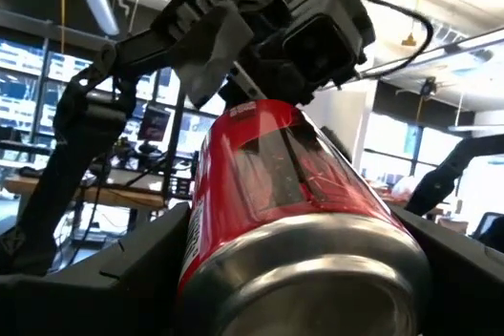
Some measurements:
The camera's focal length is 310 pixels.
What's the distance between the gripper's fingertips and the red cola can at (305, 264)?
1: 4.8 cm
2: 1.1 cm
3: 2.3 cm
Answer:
1
